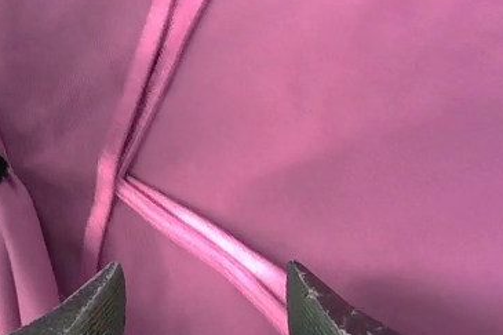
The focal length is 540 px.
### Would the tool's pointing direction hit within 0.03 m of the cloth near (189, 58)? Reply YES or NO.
YES

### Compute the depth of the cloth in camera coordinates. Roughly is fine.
In camera coordinates, the cloth has a depth of 0.20 m.

